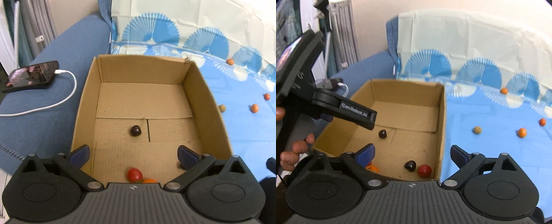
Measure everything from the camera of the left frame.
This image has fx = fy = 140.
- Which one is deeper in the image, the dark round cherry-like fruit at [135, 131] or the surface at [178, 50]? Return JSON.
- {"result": "surface at [178, 50]"}
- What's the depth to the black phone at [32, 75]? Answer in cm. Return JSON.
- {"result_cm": 21.3}
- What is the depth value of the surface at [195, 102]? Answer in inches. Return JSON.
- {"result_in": 13.4}
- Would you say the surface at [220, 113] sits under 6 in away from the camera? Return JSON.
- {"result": false}
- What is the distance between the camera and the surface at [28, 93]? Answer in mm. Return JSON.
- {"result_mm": 201}
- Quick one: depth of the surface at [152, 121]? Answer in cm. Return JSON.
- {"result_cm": 34.0}
